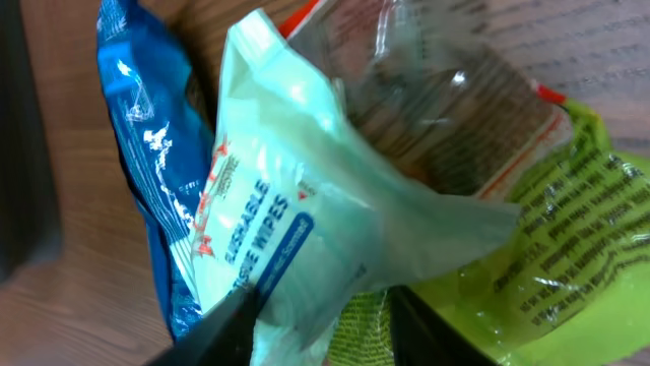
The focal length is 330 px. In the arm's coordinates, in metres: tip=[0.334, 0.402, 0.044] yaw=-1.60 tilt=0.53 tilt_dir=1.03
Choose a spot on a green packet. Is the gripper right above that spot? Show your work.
Green packet: pixel (546, 303)
Where the gripper would land: (321, 302)
Offset right in the picture ≈ 0.058 m
Offset up in the picture ≈ 0.000 m
Picture right, in the arm's axes = (cos(yaw), sin(yaw)) = (cos(-1.60), sin(-1.60)) = (-0.029, -1.000)
Picture up, in the arm's axes = (-sin(yaw), cos(yaw)) = (1.000, -0.029)
Move = offset right × picture right + offset up × picture up = 0.058 × (-0.029, -1.000) + 0.000 × (1.000, -0.029) = (-0.002, -0.058) m
Target = tip + move = (0.334, 0.402) + (-0.002, -0.058) = (0.332, 0.344) m
Length of the move = √((-0.002)² + (-0.058)²) = 0.058 m
Lined up (within 0.02 m)? 0.058 ≥ 0.02, so no
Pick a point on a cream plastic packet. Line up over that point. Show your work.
Cream plastic packet: pixel (321, 229)
Where the gripper would land: (321, 302)
Offset right in the picture ≈ 0.006 m
Offset up in the picture ≈ 0.026 m
Picture right, in the arm's axes = (cos(yaw), sin(yaw)) = (cos(-1.60), sin(-1.60)) = (-0.029, -1.000)
Picture up, in the arm's axes = (-sin(yaw), cos(yaw)) = (1.000, -0.029)
Move = offset right × picture right + offset up × picture up = 0.006 × (-0.029, -1.000) + 0.026 × (1.000, -0.029) = (0.026, -0.007) m
Target = tip + move = (0.334, 0.402) + (0.026, -0.007) = (0.360, 0.395) m
Length of the move = √(0.026² + (-0.007)²) = 0.027 m
Lined up to begin with (within 0.02 m)? 0.027 ≥ 0.02, so no
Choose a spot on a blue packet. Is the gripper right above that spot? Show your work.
Blue packet: pixel (149, 85)
Where the gripper would land: (321, 302)
Offset right in the picture ≈ -0.096 m
Offset up in the picture ≈ 0.067 m
Picture right, in the arm's axes = (cos(yaw), sin(yaw)) = (cos(-1.60), sin(-1.60)) = (-0.029, -1.000)
Picture up, in the arm's axes = (-sin(yaw), cos(yaw)) = (1.000, -0.029)
Move = offset right × picture right + offset up × picture up = -0.096 × (-0.029, -1.000) + 0.067 × (1.000, -0.029) = (0.070, 0.094) m
Target = tip + move = (0.334, 0.402) + (0.070, 0.094) = (0.404, 0.496) m
Length of the move = √(0.070² + 0.094²) = 0.117 m
Lined up (within 0.02 m)? 0.117 ≥ 0.02, so no
